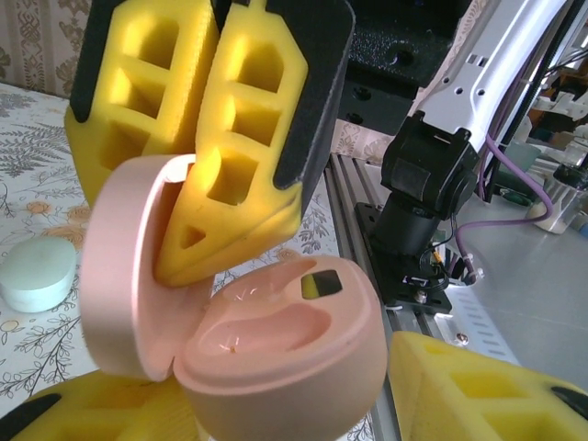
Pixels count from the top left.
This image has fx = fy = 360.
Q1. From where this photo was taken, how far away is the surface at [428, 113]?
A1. Roughly 33.5 centimeters.

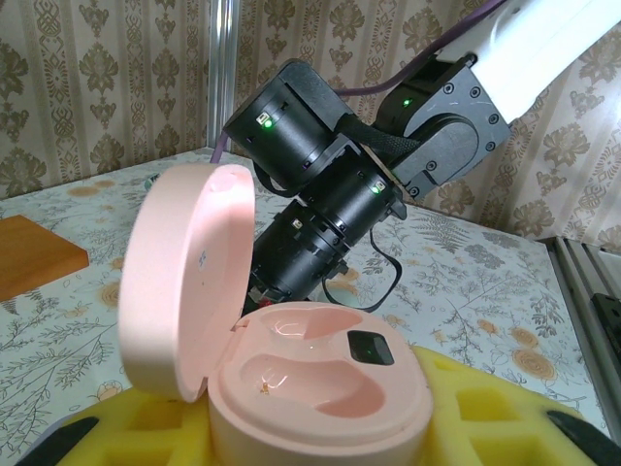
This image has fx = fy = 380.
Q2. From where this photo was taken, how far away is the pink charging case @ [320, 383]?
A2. Roughly 6.8 centimeters.

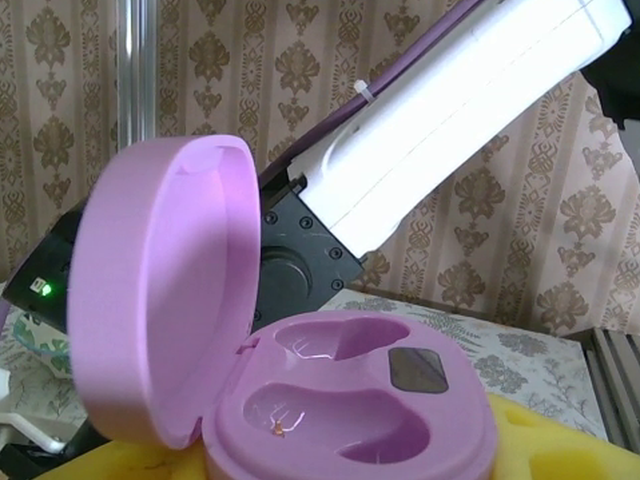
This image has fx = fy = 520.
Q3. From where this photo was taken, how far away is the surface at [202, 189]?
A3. Roughly 8.7 centimeters.

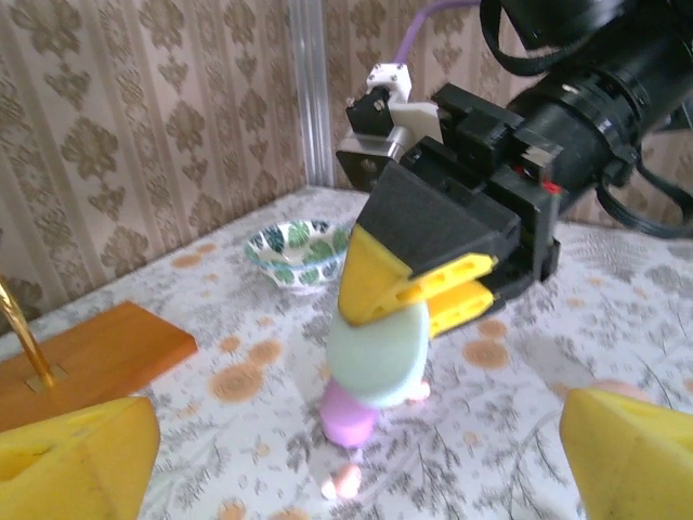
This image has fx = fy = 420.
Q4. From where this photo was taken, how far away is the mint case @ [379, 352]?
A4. Roughly 17.1 centimeters.

